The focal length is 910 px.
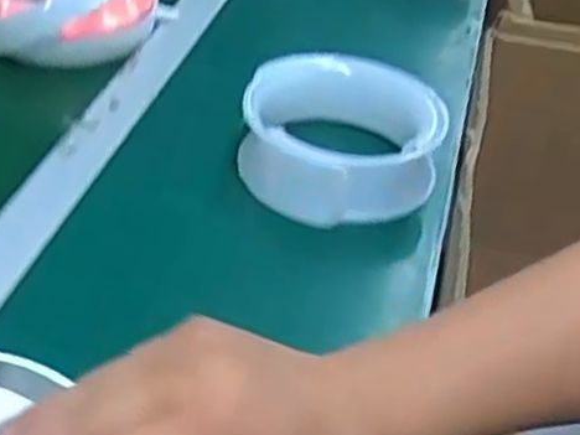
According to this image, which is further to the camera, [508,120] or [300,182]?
[508,120]

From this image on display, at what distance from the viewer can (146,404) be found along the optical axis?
1.072ft

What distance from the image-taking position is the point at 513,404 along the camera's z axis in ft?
1.251

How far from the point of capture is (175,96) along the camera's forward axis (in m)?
0.730

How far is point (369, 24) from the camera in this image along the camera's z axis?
99.7cm

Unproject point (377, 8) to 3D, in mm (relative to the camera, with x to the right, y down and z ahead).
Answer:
(94, -227, 1001)

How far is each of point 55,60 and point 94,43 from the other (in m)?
0.038

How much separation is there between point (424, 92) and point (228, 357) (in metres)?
0.412

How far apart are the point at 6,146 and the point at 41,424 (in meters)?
0.518

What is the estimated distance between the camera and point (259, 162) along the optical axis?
632 millimetres

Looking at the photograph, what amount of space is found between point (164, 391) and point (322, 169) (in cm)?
30.5

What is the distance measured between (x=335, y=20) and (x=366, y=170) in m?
0.405

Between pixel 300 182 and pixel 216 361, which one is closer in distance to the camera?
pixel 216 361

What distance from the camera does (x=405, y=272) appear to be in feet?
1.989

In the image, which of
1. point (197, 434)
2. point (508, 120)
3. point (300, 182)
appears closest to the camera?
point (197, 434)

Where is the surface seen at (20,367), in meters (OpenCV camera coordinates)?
(-0.118, 0.066, 0.393)

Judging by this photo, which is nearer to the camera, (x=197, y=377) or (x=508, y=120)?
(x=197, y=377)

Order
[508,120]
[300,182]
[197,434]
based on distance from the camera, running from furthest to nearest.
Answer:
1. [508,120]
2. [300,182]
3. [197,434]

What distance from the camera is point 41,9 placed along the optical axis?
0.766 metres

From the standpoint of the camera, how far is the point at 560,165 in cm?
94.9

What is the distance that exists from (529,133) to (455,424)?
0.600 metres

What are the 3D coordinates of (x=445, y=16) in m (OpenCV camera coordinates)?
(0.167, -0.217, 1.004)

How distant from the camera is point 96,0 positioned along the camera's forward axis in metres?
0.801
